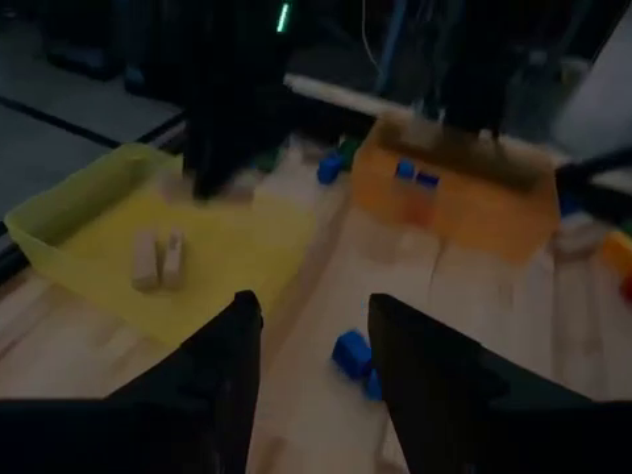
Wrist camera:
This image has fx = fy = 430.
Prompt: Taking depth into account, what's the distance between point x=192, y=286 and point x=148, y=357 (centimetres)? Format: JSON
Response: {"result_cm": 9.0}

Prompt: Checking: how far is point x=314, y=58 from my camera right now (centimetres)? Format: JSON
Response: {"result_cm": 333.9}

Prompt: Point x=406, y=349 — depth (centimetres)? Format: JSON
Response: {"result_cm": 8.3}

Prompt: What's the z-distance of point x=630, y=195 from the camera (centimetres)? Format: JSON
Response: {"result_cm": 69.8}

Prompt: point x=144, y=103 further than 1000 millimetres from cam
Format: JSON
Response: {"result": true}

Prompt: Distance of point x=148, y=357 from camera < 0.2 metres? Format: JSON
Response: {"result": false}

